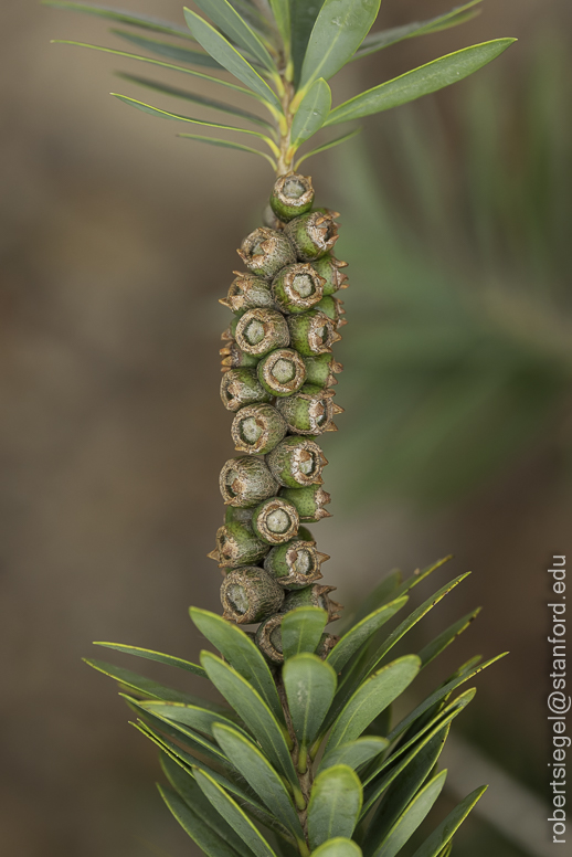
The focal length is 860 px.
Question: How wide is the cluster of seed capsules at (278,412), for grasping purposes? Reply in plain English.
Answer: The cluster of seed capsules at (278,412) has a width of 1.2 centimetres.

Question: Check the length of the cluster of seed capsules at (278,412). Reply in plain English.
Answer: Measured along its longest side, the cluster of seed capsules at (278,412) is about 5.0 centimetres.

